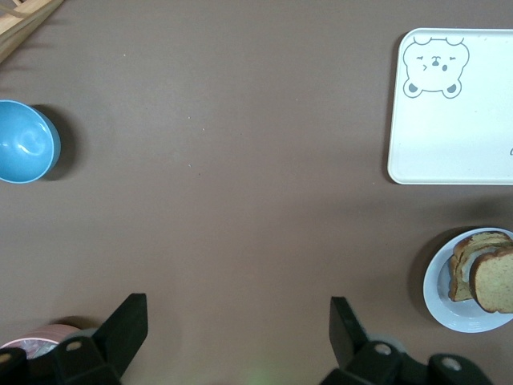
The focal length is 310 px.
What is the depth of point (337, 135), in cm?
56.5
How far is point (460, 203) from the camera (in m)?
0.594
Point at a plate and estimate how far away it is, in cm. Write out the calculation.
Pixel: (451, 134)
Endpoints: (450, 184), (451, 29)
Span in pixels = sqrt((451 - 450)**2 + (184 - 29)**2) = 155 px
Physical span ~ 27.0 cm
Depth = focal length * physical span / span in pixels = 310 * 27.0 / 155 = 54.0 cm
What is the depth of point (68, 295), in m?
0.623
